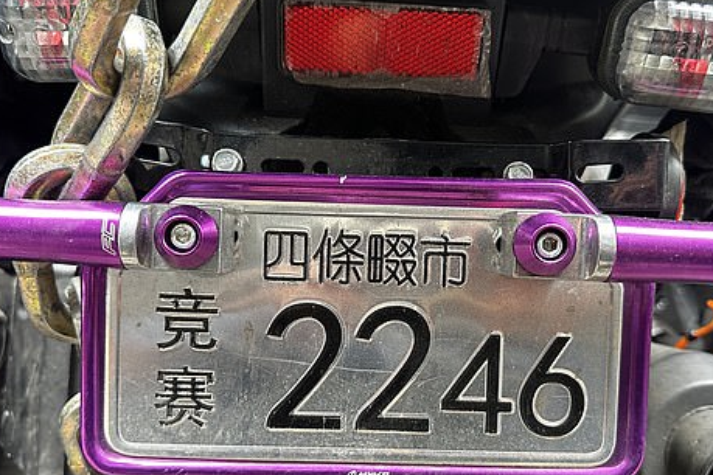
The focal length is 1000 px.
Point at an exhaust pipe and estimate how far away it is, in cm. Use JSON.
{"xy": [709, 452], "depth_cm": 44.5}
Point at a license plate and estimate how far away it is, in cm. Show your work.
Position in the image: (367, 346)
Opposite edges: (87, 342), (646, 346)
Apparent size = sqrt((646 - 87)^2 + (346 - 342)^2) = 559 px
True size ≈ 21.6 cm
Distance = focal length * true size / apparent size = 1000 * 21.6 / 559 = 38.6 cm
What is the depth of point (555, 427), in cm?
39.3
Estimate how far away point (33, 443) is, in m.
0.548
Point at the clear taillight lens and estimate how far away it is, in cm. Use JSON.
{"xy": [682, 50], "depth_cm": 39.4}
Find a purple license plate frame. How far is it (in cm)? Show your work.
Position in the image: (359, 471)
Opposite edges: (84, 336), (648, 336)
Apparent size = 648 - 84 = 564 px
True size ≈ 21.8 cm
Distance = focal length * true size / apparent size = 1000 * 21.8 / 564 = 38.7 cm
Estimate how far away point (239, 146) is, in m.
0.420
